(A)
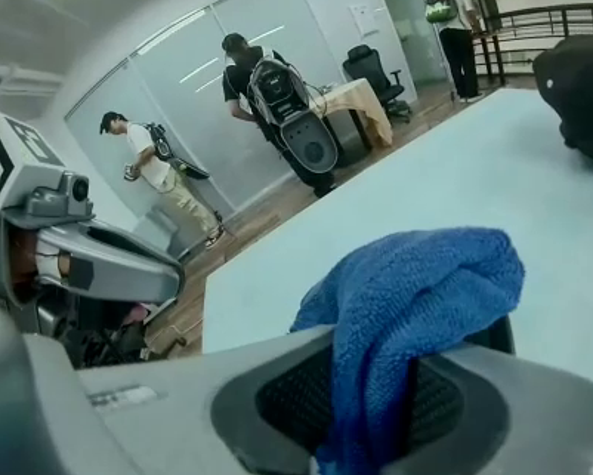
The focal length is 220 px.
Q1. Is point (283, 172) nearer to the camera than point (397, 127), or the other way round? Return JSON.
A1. {"answer": "point (397, 127)"}

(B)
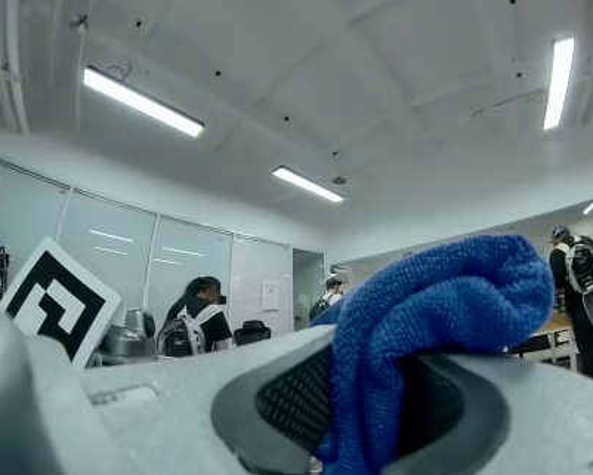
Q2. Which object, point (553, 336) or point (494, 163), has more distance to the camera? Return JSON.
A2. {"answer": "point (494, 163)"}

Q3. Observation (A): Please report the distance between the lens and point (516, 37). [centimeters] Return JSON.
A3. {"answer_cm": 138}

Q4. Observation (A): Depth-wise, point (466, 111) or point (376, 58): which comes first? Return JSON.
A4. {"answer": "point (466, 111)"}

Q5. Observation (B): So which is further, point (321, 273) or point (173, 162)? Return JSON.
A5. {"answer": "point (321, 273)"}

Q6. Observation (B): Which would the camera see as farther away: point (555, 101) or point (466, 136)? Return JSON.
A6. {"answer": "point (466, 136)"}

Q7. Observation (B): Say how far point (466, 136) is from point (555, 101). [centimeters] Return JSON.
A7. {"answer_cm": 180}

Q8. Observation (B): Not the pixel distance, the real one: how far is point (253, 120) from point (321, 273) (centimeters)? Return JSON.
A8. {"answer_cm": 313}

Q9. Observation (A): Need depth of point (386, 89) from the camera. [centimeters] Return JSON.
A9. {"answer_cm": 231}

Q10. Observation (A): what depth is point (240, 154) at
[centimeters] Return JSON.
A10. {"answer_cm": 281}

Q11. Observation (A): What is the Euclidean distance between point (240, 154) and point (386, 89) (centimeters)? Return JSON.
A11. {"answer_cm": 206}

